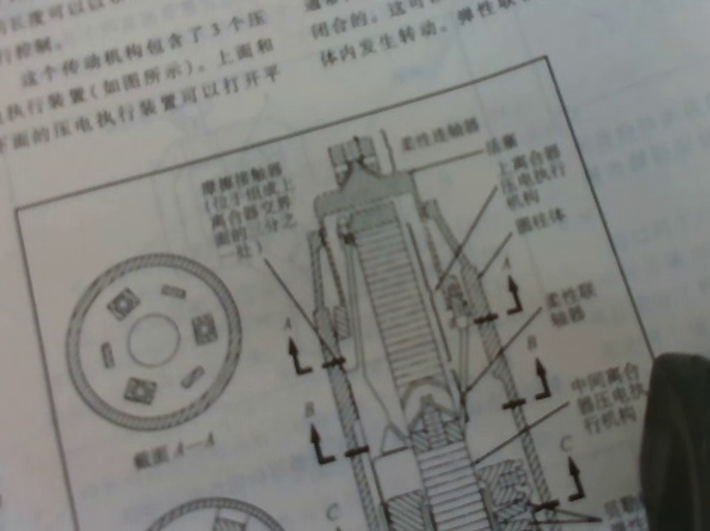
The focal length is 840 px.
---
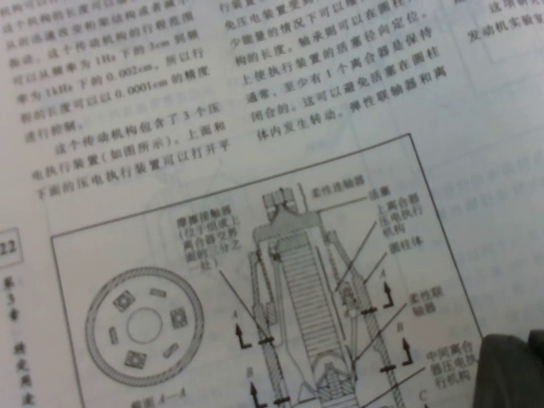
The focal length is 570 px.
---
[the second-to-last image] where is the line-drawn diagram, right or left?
left

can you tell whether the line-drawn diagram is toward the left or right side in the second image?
left

